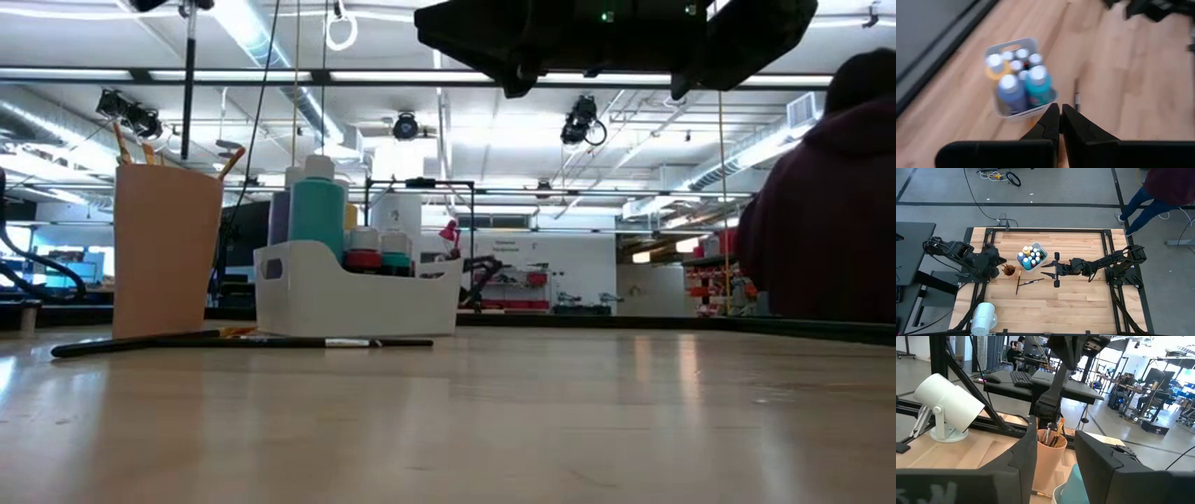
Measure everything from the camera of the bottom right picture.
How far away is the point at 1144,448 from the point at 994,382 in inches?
119.81

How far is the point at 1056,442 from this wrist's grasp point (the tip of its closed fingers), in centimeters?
24.4

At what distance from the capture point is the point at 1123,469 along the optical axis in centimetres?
5.7

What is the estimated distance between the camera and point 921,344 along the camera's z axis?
13.752 feet

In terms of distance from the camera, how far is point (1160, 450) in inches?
116.55

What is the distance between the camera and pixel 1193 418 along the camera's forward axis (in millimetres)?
4080

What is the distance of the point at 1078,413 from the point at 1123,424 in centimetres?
124.6

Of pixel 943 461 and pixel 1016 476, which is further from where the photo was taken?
pixel 943 461

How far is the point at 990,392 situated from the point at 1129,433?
340.7 centimetres

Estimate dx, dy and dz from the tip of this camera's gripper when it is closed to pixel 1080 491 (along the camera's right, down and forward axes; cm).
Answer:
(4.6, 9.3, 12.7)

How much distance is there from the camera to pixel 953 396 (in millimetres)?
395

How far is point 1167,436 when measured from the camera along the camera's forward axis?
3.84 meters

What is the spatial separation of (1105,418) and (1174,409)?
2.23 m

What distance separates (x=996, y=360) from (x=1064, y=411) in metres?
2.81

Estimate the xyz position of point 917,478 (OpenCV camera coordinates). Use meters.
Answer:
(-0.029, 0.013, 0.034)

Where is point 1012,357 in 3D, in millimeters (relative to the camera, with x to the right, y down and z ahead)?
(-827, -1626, 3906)

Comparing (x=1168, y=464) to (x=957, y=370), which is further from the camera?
(x=1168, y=464)

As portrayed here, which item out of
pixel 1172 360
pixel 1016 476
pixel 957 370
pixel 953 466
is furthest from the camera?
pixel 1172 360

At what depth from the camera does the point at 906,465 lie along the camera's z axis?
337 millimetres

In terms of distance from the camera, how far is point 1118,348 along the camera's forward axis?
465.1cm

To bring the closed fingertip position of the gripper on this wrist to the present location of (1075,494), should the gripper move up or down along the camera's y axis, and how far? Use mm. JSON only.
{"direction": "down", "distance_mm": 101}

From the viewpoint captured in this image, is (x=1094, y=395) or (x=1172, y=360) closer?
(x=1094, y=395)

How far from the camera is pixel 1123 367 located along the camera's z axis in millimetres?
4631

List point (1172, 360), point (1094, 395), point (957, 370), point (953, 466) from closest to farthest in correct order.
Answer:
point (953, 466) < point (957, 370) < point (1094, 395) < point (1172, 360)

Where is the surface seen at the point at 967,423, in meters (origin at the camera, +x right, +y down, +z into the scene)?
(-0.210, 0.010, 0.412)

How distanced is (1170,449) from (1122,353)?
306.1cm

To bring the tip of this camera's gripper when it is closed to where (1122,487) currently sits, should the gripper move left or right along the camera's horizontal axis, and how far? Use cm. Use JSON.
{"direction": "right", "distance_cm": 1.7}
